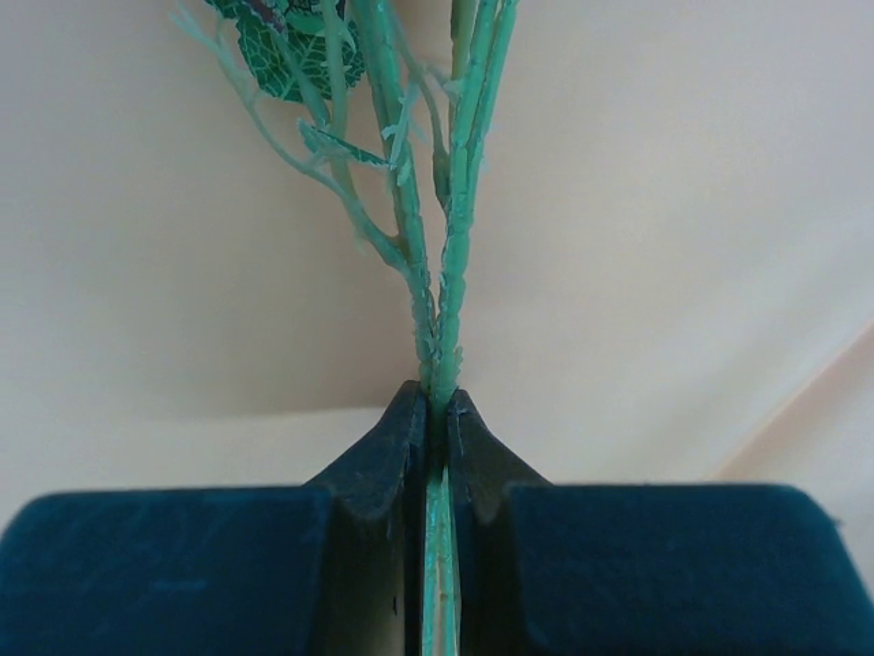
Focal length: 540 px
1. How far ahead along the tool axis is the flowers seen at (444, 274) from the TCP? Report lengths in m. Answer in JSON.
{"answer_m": 0.015}
